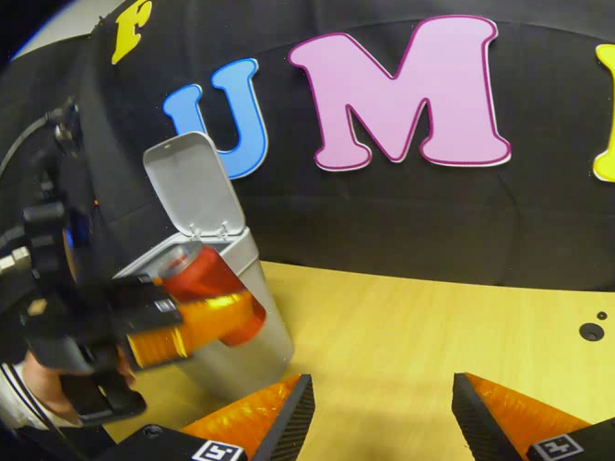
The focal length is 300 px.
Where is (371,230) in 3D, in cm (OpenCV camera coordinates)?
(13.8, -0.2, 63.4)

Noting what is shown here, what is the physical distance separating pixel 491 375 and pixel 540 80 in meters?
0.55

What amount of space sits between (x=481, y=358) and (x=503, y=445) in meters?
0.47

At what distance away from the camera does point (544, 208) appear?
15.23 inches

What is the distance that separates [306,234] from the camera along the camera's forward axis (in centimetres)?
74.8

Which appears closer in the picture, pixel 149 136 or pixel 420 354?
pixel 420 354

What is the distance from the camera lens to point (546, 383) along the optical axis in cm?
30.4

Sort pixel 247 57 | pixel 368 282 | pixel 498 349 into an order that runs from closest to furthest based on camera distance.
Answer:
pixel 498 349 < pixel 247 57 < pixel 368 282

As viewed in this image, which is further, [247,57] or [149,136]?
[149,136]

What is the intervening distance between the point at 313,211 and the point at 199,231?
26.9 cm

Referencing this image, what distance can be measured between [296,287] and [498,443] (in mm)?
746

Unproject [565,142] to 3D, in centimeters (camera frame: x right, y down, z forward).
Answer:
(37.7, -17.0, 30.4)

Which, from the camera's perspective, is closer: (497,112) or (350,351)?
(497,112)

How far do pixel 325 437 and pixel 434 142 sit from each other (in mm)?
571

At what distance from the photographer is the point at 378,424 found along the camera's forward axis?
1.169 ft

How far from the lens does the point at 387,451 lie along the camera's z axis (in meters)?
0.30

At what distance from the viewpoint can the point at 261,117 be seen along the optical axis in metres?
0.58

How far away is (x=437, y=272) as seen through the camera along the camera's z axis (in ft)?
2.03

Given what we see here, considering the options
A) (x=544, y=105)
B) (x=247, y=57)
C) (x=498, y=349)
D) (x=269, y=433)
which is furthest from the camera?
(x=247, y=57)

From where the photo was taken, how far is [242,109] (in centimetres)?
58.5

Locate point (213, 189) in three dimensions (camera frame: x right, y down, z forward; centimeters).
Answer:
(-15.1, -7.5, 45.2)

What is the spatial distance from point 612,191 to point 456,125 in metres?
0.30

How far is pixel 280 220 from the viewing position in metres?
0.76
